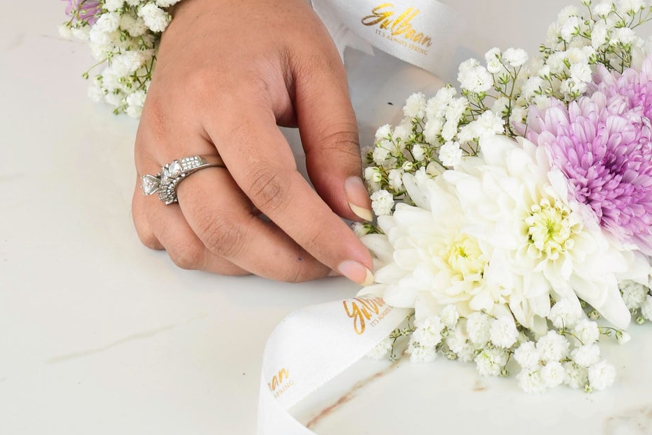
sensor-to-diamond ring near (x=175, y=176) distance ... 54.2 cm
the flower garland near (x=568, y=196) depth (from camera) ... 50.1 cm
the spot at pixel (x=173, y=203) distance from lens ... 54.5 cm
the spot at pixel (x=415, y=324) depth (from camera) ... 51.2 cm
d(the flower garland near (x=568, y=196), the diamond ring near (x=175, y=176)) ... 14.0 cm
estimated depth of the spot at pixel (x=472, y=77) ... 54.3 cm
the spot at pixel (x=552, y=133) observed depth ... 51.1 cm
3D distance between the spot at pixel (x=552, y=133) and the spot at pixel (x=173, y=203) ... 13.6 cm
